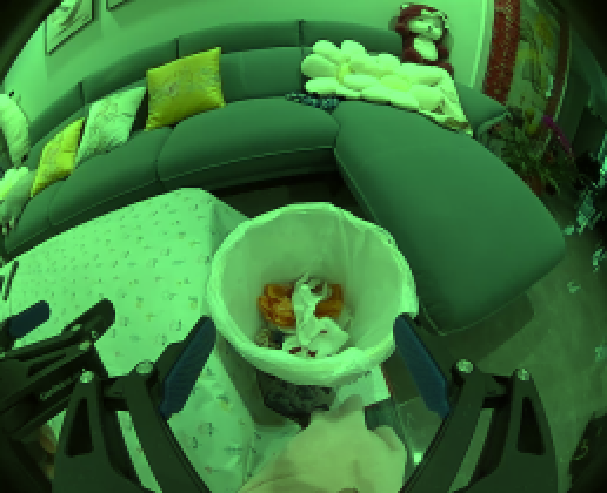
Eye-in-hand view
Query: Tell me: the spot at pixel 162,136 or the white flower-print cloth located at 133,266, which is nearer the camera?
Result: The white flower-print cloth located at 133,266
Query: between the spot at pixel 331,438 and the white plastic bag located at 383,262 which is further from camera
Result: The white plastic bag located at 383,262
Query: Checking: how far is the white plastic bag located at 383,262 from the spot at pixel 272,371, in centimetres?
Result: 21.6 cm
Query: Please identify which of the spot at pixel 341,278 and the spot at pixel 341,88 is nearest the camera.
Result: The spot at pixel 341,278
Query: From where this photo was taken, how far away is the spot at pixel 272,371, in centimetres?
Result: 21.9 cm
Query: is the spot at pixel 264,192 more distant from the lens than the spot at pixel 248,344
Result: Yep
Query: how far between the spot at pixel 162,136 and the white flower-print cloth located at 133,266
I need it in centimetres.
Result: 79.7 cm
